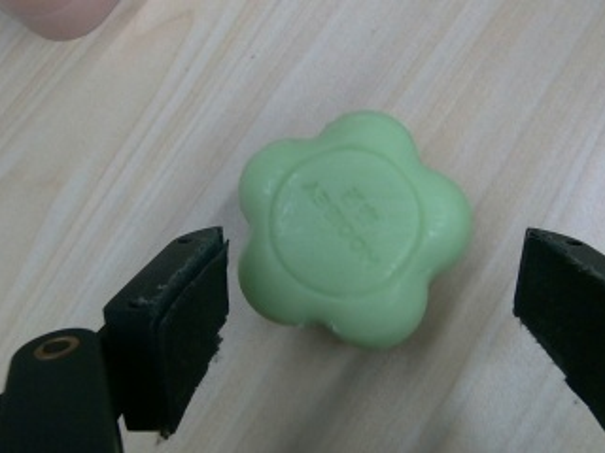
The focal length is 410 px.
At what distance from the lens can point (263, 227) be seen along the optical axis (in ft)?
0.35

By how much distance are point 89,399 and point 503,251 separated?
0.12 meters

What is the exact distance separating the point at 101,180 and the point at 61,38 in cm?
6.1

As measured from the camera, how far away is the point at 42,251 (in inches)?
6.14

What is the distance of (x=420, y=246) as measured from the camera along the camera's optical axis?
100mm

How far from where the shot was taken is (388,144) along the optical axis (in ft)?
0.35

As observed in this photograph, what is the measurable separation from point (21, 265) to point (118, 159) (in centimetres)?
5.1

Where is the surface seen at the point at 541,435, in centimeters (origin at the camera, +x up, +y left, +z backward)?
(-6.5, -7.4, -12.0)

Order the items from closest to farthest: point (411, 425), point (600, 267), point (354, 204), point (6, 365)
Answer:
point (600, 267)
point (354, 204)
point (411, 425)
point (6, 365)

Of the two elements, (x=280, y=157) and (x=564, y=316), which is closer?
(x=564, y=316)

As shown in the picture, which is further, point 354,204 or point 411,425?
point 411,425

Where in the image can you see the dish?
[59, 16]

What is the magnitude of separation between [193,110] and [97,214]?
51 mm

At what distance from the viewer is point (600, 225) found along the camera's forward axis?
4.96 inches

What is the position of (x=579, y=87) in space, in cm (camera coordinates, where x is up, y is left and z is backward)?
(4.8, -9.6, -13.4)

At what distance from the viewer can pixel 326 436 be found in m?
0.13

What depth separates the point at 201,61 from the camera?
0.16 metres

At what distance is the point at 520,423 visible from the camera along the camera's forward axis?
12.1 centimetres

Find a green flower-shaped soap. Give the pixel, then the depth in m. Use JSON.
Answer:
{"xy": [354, 227], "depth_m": 0.103}
